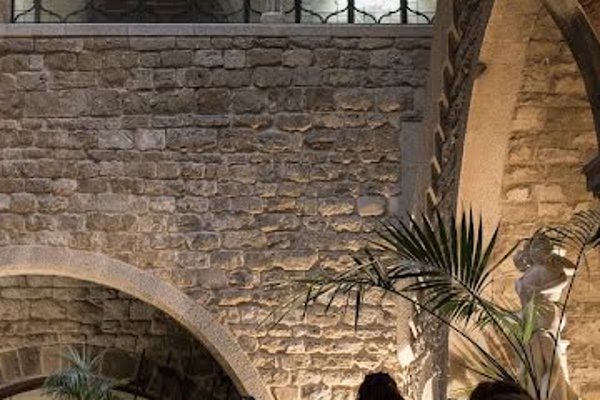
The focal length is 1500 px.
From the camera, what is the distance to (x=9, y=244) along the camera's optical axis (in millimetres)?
12399

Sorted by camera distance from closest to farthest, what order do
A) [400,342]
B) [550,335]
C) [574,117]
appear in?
[550,335] → [574,117] → [400,342]

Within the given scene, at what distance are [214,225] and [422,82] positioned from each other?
6.96 feet

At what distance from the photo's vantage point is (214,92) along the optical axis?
12722 millimetres

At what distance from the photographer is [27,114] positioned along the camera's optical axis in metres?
12.6

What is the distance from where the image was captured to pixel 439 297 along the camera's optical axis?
710 cm

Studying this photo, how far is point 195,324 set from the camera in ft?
40.5

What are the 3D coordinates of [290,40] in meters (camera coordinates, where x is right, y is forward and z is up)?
(-0.08, 12.82, 1.35)

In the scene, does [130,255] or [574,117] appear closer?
[574,117]

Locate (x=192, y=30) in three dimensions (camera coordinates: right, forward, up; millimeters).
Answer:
(-917, 12790, 1443)

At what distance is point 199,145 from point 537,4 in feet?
14.3

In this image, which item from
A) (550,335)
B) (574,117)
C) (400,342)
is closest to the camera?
(550,335)

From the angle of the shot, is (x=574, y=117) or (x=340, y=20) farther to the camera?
(x=340, y=20)

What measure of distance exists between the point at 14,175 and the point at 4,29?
1.29m

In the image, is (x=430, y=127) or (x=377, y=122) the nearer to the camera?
(x=430, y=127)

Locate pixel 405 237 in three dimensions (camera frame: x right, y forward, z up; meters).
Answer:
(0.44, 6.41, -0.16)

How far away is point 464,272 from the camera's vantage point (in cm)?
638

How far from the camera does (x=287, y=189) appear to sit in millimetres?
12565

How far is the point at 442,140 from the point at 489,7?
1.56 m

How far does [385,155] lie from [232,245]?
58.2 inches

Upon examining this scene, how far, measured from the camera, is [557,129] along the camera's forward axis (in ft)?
32.3

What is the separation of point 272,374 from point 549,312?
5.08 metres

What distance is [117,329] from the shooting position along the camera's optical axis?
46.9 ft
